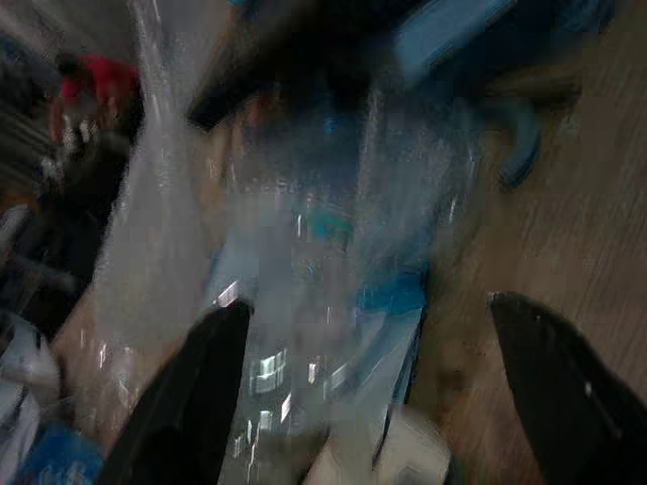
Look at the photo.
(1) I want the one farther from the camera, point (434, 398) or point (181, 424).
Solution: Point (434, 398)
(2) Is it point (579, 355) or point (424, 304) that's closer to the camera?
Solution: Point (579, 355)
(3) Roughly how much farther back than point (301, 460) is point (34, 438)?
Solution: About 18.5 cm
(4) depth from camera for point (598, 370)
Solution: About 7.4 cm
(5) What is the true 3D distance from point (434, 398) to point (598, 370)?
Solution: About 14.5 cm
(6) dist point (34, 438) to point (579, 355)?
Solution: About 48.6 cm
